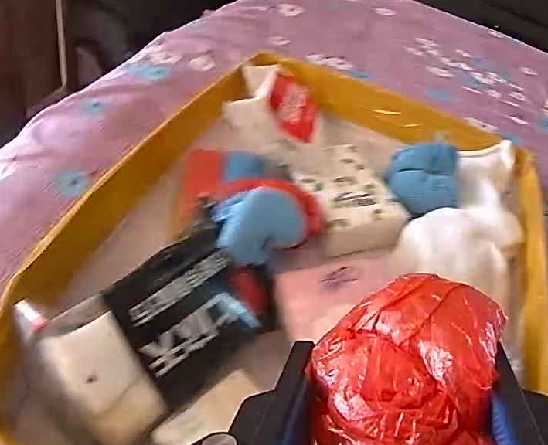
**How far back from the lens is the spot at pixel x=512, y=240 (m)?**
~0.262 metres.

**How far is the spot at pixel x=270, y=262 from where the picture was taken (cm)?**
~23.2 centimetres.

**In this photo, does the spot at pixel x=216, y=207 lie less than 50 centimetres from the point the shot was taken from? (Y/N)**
Y.

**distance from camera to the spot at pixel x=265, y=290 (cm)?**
~21.7 centimetres.

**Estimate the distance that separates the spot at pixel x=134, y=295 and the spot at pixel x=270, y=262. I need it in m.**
~0.080 metres.

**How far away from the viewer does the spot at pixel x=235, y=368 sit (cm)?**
~19.8 centimetres.

